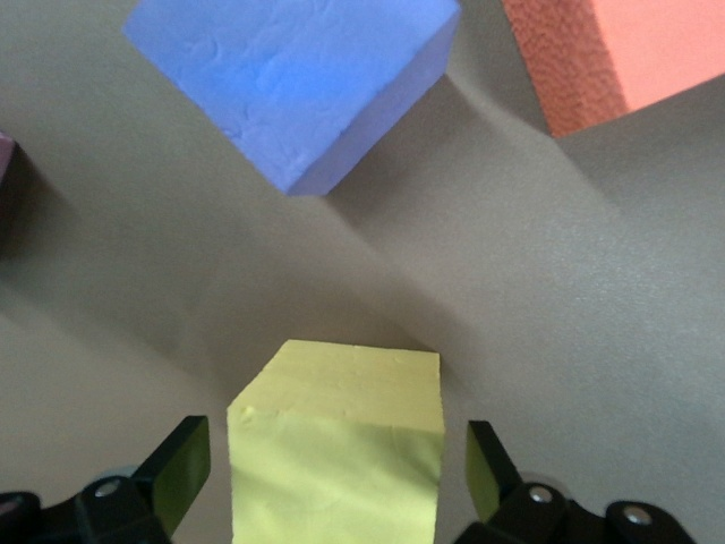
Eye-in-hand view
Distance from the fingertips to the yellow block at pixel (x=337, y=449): 4.0 cm.
